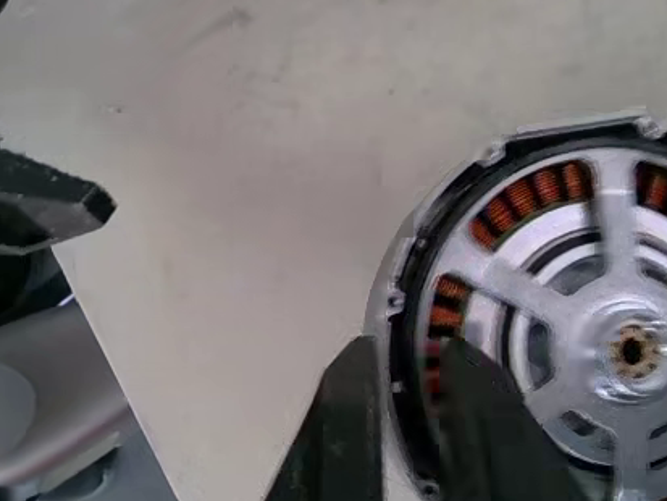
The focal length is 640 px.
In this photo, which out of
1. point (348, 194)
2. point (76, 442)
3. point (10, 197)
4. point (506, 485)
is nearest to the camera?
point (506, 485)

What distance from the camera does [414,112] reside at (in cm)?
18.5

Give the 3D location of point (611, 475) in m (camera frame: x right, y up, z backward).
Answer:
(0.043, -0.035, -0.097)

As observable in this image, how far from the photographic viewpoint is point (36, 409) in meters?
0.347

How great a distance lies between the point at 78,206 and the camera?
0.303 ft

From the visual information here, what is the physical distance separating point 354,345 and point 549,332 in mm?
31

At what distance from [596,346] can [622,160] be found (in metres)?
0.030

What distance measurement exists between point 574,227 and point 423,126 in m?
0.088

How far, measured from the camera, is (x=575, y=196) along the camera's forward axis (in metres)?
0.104

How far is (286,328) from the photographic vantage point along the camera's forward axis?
0.180 m

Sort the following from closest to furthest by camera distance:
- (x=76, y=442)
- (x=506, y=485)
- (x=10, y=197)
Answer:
1. (x=506, y=485)
2. (x=10, y=197)
3. (x=76, y=442)

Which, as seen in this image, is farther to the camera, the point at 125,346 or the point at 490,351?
the point at 125,346

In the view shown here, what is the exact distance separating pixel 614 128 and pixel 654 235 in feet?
0.060

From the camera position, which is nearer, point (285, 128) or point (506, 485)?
point (506, 485)

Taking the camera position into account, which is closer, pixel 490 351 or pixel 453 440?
pixel 453 440

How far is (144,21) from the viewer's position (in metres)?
0.214

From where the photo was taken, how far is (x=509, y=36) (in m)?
0.182

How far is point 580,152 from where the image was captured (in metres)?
0.101

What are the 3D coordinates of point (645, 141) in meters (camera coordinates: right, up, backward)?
(0.050, 0.017, -0.102)

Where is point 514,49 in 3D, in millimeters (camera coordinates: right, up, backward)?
(51, 57, -181)

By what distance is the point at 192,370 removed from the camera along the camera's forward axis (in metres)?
0.180

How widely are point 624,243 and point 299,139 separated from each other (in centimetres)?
11.4
